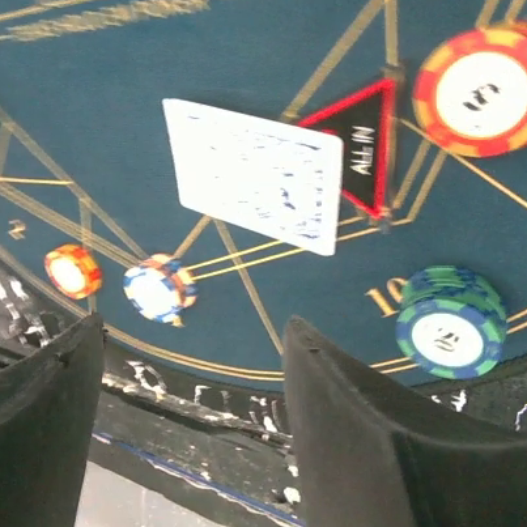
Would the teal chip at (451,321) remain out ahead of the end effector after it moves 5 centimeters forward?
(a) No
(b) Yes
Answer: a
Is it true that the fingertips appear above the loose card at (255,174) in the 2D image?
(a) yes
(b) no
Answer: b
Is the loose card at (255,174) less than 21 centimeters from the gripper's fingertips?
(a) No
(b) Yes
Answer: b
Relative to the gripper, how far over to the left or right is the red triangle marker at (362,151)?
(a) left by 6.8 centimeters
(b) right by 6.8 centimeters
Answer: b
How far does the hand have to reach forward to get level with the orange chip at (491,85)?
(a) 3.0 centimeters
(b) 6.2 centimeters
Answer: b
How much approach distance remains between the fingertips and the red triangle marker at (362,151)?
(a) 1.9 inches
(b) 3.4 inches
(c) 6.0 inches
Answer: b
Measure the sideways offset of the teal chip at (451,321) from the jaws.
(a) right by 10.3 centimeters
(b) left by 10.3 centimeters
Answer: a
